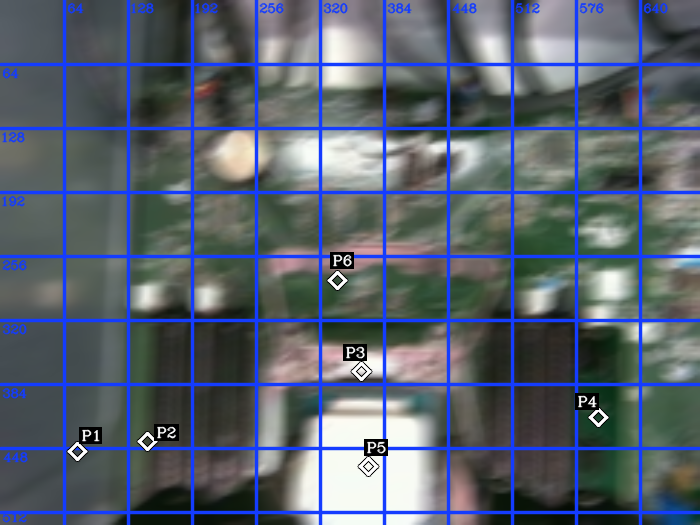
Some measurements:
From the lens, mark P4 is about 5.7in away.
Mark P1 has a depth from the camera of 5.4in.
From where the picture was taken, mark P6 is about 6.6in away.
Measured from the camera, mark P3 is 6.3in away.
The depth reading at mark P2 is 6.3in.
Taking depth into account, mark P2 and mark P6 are 3.6in apart.
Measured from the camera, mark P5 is 5.9in away.
